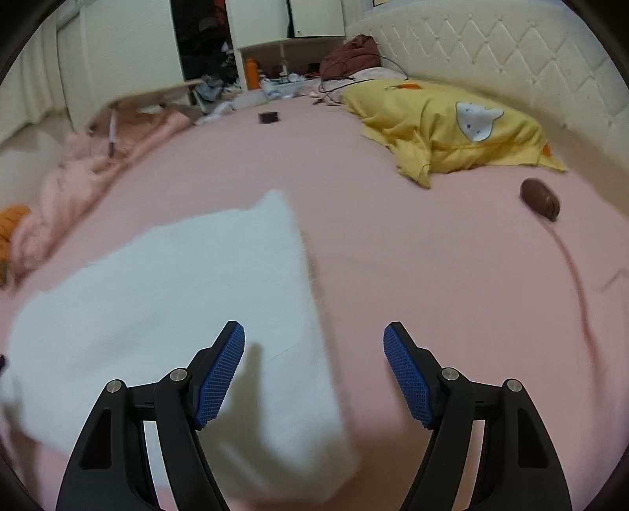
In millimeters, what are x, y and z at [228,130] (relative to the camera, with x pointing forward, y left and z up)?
(699, 288, 453)

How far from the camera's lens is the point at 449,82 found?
1.727 feet

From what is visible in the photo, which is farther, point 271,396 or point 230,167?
point 230,167

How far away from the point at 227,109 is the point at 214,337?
1329mm

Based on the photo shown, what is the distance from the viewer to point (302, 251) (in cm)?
18.9

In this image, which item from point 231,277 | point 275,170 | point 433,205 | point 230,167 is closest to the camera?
point 231,277

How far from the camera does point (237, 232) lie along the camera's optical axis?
0.731ft

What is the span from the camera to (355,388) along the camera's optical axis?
0.13 meters

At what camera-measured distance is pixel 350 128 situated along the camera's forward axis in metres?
0.52

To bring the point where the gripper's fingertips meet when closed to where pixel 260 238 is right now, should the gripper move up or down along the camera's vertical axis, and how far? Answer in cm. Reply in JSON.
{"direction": "up", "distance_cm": 5.9}

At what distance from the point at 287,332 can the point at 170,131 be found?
1163 mm

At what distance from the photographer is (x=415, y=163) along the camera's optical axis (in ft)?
0.95

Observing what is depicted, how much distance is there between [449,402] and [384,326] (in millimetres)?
104

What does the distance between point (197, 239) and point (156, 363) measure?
0.443ft

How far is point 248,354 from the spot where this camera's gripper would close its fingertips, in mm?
45

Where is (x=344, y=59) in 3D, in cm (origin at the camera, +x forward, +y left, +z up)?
(77.6, -13.7, 89.8)

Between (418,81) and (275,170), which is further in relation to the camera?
(418,81)

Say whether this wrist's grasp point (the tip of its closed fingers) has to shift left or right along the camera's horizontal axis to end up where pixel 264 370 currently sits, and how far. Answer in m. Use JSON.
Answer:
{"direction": "left", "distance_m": 0.029}

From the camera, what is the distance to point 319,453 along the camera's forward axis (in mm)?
98

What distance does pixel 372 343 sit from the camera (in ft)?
0.50

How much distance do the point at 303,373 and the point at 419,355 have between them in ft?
0.22

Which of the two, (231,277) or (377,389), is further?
(231,277)

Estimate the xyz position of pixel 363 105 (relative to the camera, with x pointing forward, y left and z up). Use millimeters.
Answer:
(520, -128, 409)

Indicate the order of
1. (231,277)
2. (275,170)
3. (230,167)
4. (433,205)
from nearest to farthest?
1. (231,277)
2. (433,205)
3. (275,170)
4. (230,167)

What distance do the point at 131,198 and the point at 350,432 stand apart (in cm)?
60.0

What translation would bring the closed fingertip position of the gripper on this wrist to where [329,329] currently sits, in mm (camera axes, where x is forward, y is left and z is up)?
(36, -10, -9)

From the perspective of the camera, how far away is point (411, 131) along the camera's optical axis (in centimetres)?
30.7
